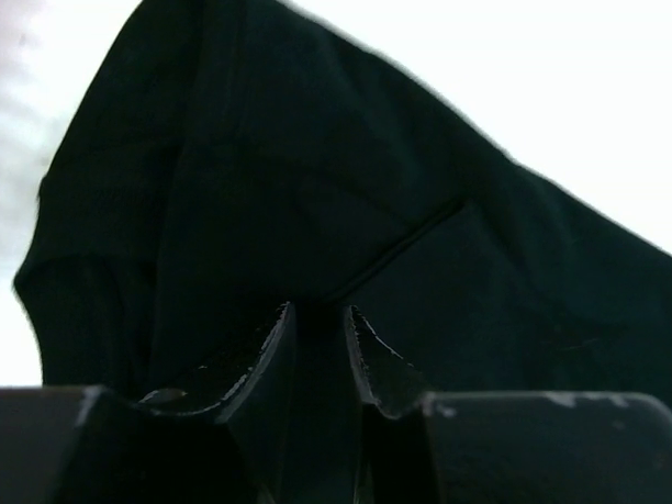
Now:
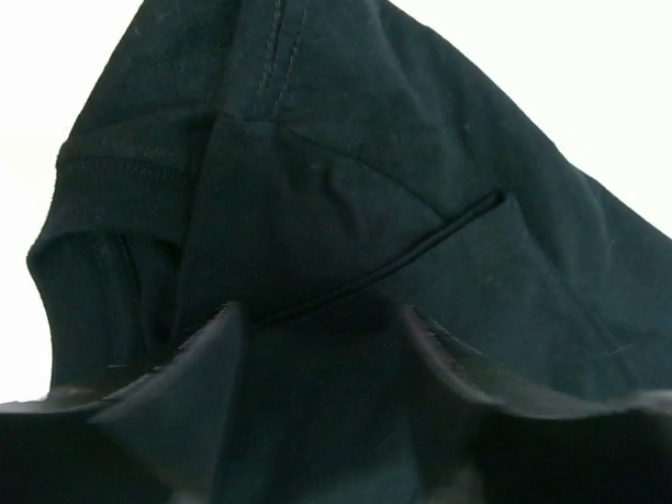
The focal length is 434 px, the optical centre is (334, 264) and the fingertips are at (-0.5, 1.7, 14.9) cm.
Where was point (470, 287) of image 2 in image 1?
[440, 290]
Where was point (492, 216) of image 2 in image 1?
[452, 223]
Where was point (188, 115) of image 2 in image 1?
[158, 143]
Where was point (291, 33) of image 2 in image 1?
[249, 65]
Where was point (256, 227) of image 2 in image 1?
[228, 244]
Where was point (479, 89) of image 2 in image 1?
[430, 104]
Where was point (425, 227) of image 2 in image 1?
[391, 236]
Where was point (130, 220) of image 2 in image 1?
[107, 243]
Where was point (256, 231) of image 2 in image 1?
[228, 247]
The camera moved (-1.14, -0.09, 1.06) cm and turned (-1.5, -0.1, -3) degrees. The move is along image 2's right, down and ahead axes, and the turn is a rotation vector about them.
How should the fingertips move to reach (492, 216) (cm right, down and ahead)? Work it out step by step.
In image 1: (452, 223)
Lens distortion: small
With the camera's turn undone = (452, 223) rotated by (1.5, 0.1, 3) degrees = (455, 218)
Shift in x = 455 - 492 = -37 px
Pixels from centre = 455 - 334 = 121 px
Depth = (focal length * move right - pixels from centre * move ahead) / shift = (434 * (-1.14) - 121 * 1.06) / (-37) = (-494.76 - 128.26) / (-37) = -623.02 / (-37) = 16.8 cm
Right of the camera = (x - centre x) * depth / focal length = (492 - 334) * 16.8 / 434 = 6.1 cm
Down from the camera = (y - centre y) * depth / focal length = (216 - 264) * 16.8 / 434 = -1.9 cm
From the fingertips = (right, down, depth) - fingertips = (6.1, -1.9, 16.8) - (-0.5, 1.7, 14.9) = (6.6, -3.6, 1.9) cm
Is that point where the fingertips would close? no
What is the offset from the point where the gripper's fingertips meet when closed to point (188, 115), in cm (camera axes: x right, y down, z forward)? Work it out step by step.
In image 1: (158, 143)
Lens distortion: small
With the camera's turn undone = (158, 143) rotated by (1.5, 0.1, 3) degrees = (164, 122)
Shift in x = 164 - 188 = -24 px
Pixels from centre = 164 - 334 = -170 px
Depth = (focal length * move right - pixels from centre * move ahead) / shift = (434 * (-1.14) - (-170) * 1.06) / (-24) = (-494.76 - (-180.2)) / (-24) = -314.56 / (-24) = 13.1 cm
Right of the camera = (x - centre x) * depth / focal length = (188 - 334) * 13.1 / 434 = -4.4 cm
Down from the camera = (y - centre y) * depth / focal length = (115 - 264) * 13.1 / 434 = -4.5 cm
From the fingertips = (right, down, depth) - fingertips = (-4.4, -4.5, 13.1) - (-0.5, 1.7, 14.9) = (-3.9, -6.2, -1.8) cm
Is that point where the fingertips would close? no
